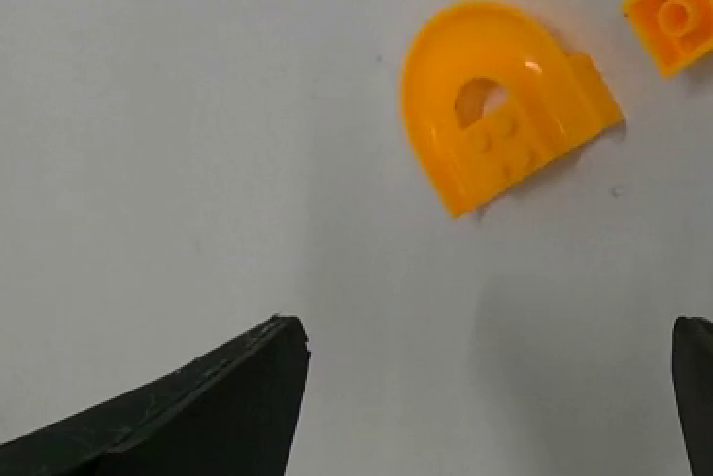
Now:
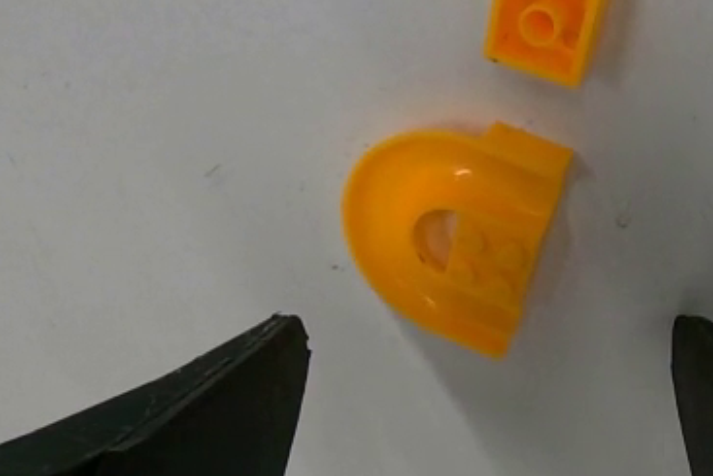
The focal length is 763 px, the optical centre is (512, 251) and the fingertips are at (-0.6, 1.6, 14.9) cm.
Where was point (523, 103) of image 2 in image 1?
[614, 58]
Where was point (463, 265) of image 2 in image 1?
[482, 135]
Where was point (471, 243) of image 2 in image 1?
[499, 124]
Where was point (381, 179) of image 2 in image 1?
[470, 25]
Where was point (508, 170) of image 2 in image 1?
[567, 91]
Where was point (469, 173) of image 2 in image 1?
[536, 70]
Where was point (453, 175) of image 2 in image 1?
[523, 63]
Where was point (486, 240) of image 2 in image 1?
[514, 129]
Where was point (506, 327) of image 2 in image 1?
[475, 197]
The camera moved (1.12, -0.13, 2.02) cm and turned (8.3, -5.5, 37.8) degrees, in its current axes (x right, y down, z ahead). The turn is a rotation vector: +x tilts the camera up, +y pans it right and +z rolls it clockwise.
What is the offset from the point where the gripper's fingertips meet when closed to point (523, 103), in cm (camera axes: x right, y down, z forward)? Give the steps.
In image 1: (614, 58)
Lens distortion: small
With the camera's turn undone = (614, 58) rotated by (-8.3, 5.5, -37.8) degrees = (577, 119)
Shift in x = 577 − 523 = 54 px
Pixels from centre = 577 − 512 = 65 px
Depth = (focal length × move right − pixels from centre × move ahead) / shift = (763 × 1.12 − 65 × 2.02) / 54 = (854.56 − 131.3) / 54 = 723.26 / 54 = 13.4 cm
Right of the camera = (x − centre x) × depth / focal length = (523 − 512) × 13.4 / 763 = 0.2 cm
Down from the camera = (y − centre y) × depth / focal length = (103 − 251) × 13.4 / 763 = -2.6 cm
Offset = (right, down, depth) − fingertips = (0.2, -2.6, 13.4) − (-0.6, 1.6, 14.9) = (0.8, -4.2, -1.5) cm
Between the fingers? no
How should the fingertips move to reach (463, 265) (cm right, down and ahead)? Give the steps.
In image 1: (482, 135)
Lens distortion: small
With the camera's turn undone = (482, 135) rotated by (-8.3, 5.5, -37.8) degrees = (521, 258)
Shift in x = 521 − 463 = 58 px
Pixels from centre = 521 − 512 = 9 px
Depth = (focal length × move right − pixels from centre × move ahead) / shift = (763 × 1.12 − 9 × 2.02) / 58 = (854.56 − 18.18) / 58 = 836.38 / 58 = 14.4 cm
Right of the camera = (x − centre x) × depth / focal length = (463 − 512) × 14.4 / 763 = -0.9 cm
Down from the camera = (y − centre y) × depth / focal length = (265 − 251) × 14.4 / 763 = 0.3 cm
Offset = (right, down, depth) − fingertips = (-0.9, 0.3, 14.4) − (-0.6, 1.6, 14.9) = (-0.3, -1.3, -0.5) cm
Between the fingers? maybe
